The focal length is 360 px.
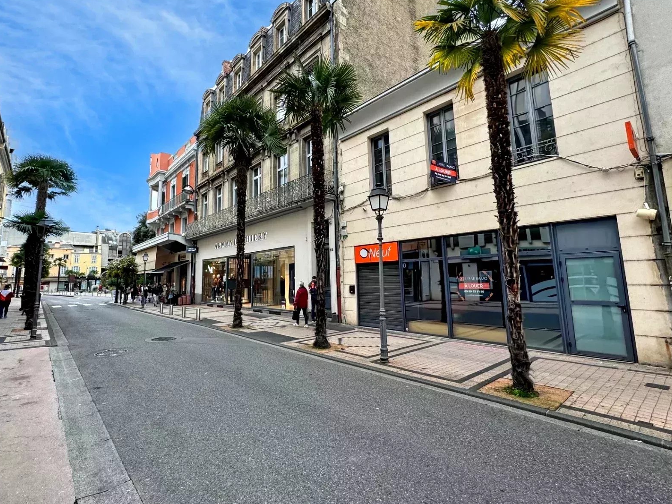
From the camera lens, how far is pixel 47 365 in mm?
7368

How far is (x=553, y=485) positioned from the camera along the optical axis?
11.5ft

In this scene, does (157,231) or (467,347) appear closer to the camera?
(467,347)

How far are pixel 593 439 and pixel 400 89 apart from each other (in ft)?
35.4

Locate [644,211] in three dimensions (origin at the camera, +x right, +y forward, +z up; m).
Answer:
(6.02, 7.45, 0.83)

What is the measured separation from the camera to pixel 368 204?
1364 centimetres

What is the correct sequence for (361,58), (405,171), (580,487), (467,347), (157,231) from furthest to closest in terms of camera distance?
(157,231) → (361,58) → (405,171) → (467,347) → (580,487)

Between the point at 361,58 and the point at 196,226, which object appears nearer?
the point at 361,58

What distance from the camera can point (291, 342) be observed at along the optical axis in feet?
35.4

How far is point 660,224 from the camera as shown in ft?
24.7

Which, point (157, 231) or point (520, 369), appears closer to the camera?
point (520, 369)

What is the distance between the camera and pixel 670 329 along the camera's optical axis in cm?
752

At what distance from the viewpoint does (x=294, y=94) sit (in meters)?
10.4

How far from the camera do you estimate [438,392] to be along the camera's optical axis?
6.35 m

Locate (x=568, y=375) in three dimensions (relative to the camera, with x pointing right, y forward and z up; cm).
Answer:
(429, 713, -228)

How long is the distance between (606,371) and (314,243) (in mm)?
10481

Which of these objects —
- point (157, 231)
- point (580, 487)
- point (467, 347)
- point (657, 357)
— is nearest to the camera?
point (580, 487)

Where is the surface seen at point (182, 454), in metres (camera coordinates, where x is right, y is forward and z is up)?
(-1.62, 3.72, -2.11)

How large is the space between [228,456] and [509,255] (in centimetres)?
510

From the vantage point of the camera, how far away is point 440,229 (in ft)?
36.6

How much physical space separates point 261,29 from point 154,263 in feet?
74.0

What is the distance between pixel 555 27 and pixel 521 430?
6672 millimetres

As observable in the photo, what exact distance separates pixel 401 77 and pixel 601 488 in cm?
1836
